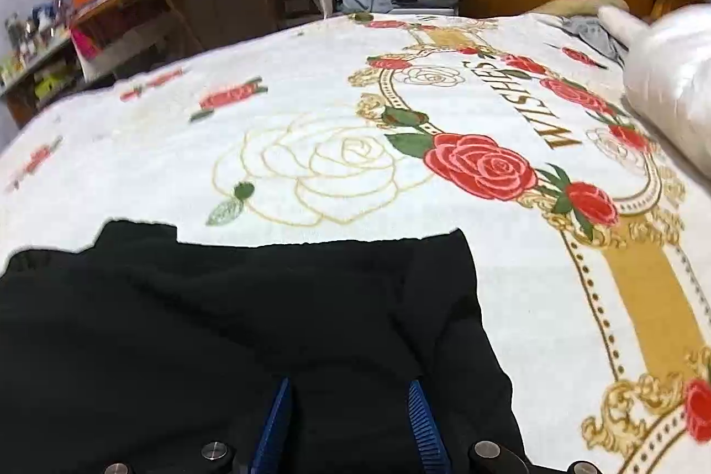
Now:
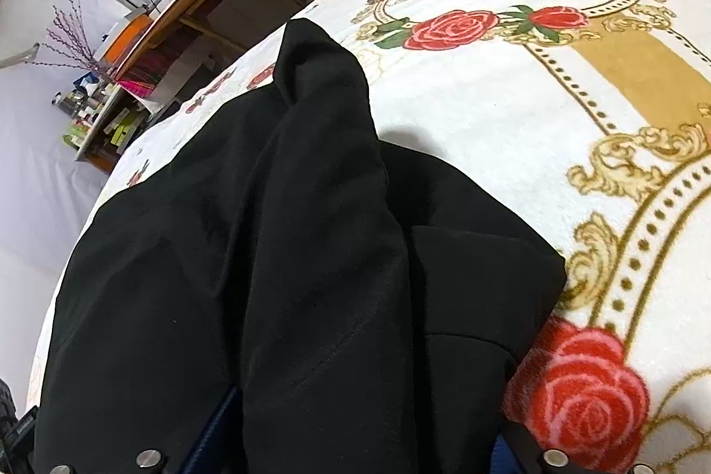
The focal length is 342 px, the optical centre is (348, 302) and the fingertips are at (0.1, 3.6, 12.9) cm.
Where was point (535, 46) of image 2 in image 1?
[571, 238]
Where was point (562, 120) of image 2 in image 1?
[586, 356]
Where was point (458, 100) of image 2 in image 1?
[495, 293]
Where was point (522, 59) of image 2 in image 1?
[560, 255]
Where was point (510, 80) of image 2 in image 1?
[548, 284]
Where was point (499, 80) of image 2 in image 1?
[537, 279]
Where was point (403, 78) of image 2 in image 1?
[431, 220]
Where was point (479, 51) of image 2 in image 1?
[518, 221]
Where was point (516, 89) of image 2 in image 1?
[552, 300]
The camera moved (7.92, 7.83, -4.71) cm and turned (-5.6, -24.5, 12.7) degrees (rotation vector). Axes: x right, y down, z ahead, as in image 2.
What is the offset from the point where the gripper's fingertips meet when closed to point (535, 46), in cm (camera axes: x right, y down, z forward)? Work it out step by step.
Match in image 1: (571, 238)
Lens distortion: significant, but it mostly cancels in the depth
Without the rotation = (571, 238) rotated by (5.6, 24.5, -12.7) degrees = (862, 56)
Parallax in x = 862 - 535 = 327 px
Pixels from centre = 862 - 348 = 514 px
Depth = (focal length · move right - pixels from centre · move ahead) / parallax = (342 · 7.92 - 514 · (-4.71)) / 327 = (2708.64 - (-2420.94)) / 327 = 5129.58 / 327 = 15.7 cm
Right of the camera ≈ 12.7 cm
Down from the camera ≈ -17.5 cm
Offset = (right, down, depth) - fingertips = (12.7, -17.5, 15.7) - (0.1, 3.6, 12.9) = (12.6, -21.1, 2.8) cm
Is that point where the fingertips would close? no
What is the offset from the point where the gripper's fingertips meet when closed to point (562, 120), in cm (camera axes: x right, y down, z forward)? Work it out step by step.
Match in image 1: (586, 356)
Lens distortion: too large to triangulate
Depth ≈ 13.5 cm
Right of the camera ≈ 11.3 cm
Down from the camera ≈ -9.6 cm
Offset = (right, down, depth) - fingertips = (11.3, -9.6, 13.5) - (0.1, 3.6, 12.9) = (11.2, -13.2, 0.6) cm
Is that point where the fingertips would close? no
